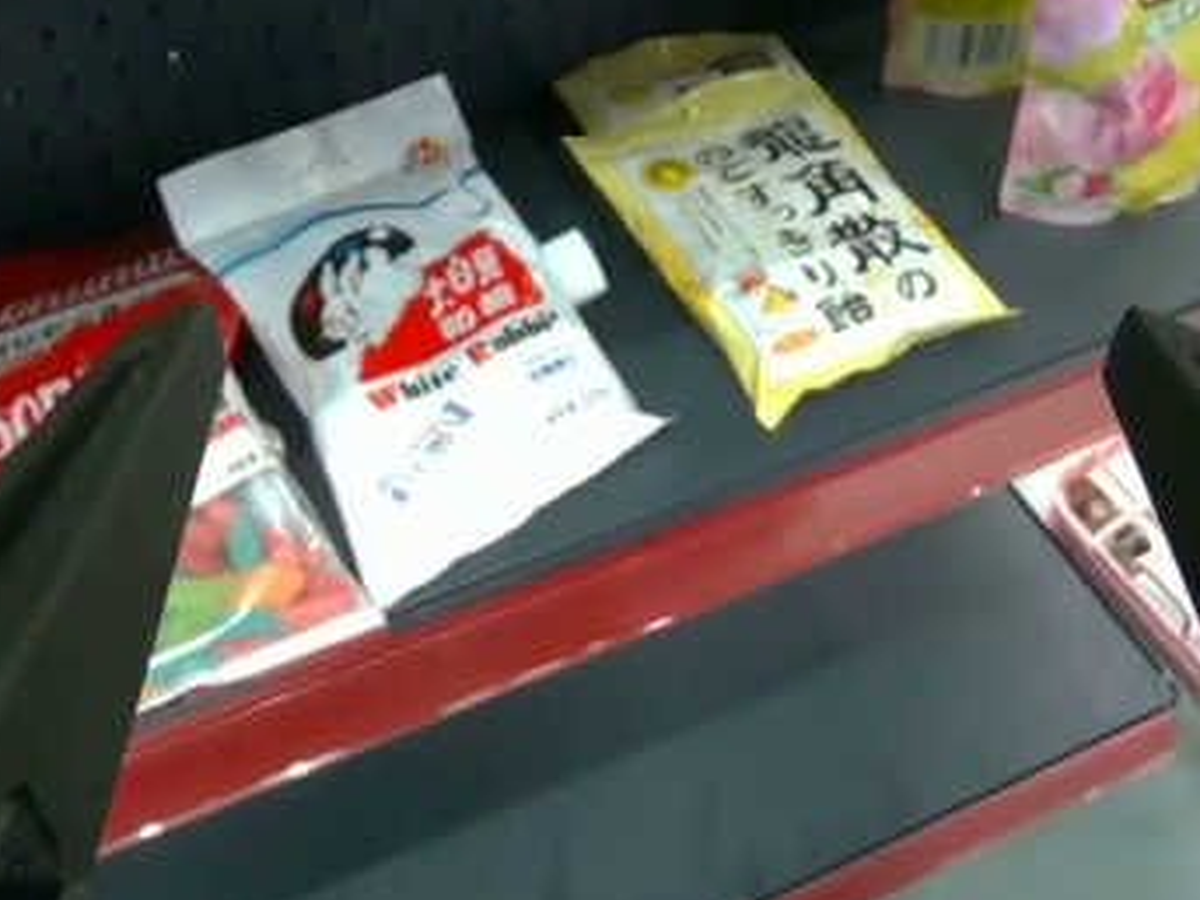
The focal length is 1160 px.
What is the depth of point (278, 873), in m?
0.745
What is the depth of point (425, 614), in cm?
43.4
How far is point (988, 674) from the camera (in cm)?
82.2
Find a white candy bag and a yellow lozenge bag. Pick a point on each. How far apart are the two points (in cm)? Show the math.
White candy bag: pixel (351, 222), depth ≈ 50.1 cm
Yellow lozenge bag: pixel (802, 253), depth ≈ 51.6 cm
Gap across the image ≈ 19.9 cm
Depth gap = 51.6 − 50.1 = 1.5 cm
Distance = √(gap across the image² + depth gap²) = √(19.9² + 1.5²) = 20.0 cm
